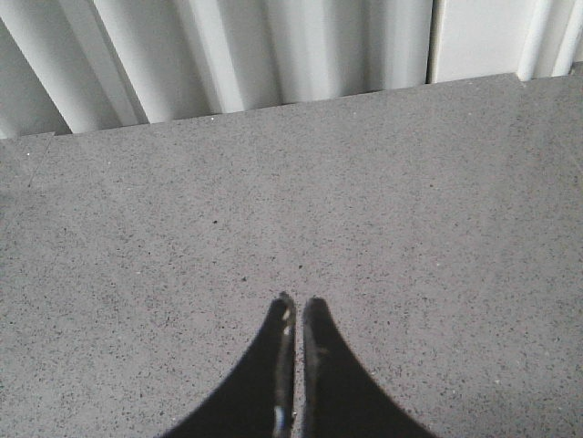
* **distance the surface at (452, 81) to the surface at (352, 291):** 37 centimeters.
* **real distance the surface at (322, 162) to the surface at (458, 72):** 24 centimeters.
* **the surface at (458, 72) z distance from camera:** 63 centimeters.
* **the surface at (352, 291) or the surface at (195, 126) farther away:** The surface at (195, 126).
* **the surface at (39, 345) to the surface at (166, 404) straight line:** 15 centimeters.
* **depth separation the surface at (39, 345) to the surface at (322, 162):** 12 centimeters.
